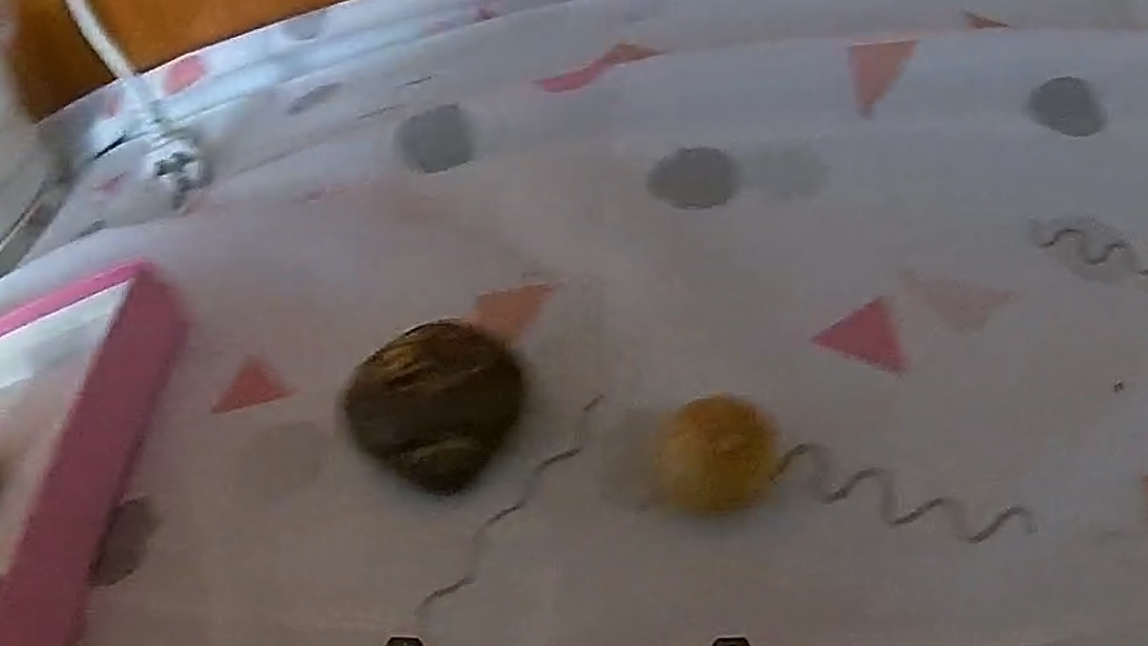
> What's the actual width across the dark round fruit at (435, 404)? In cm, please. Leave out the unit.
4.1
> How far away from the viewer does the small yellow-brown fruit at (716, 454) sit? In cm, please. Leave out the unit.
16.1
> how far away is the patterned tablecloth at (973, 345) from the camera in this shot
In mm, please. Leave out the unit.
186
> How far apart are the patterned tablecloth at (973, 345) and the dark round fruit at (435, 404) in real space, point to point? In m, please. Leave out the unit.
0.136
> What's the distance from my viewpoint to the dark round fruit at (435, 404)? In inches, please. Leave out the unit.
7.3
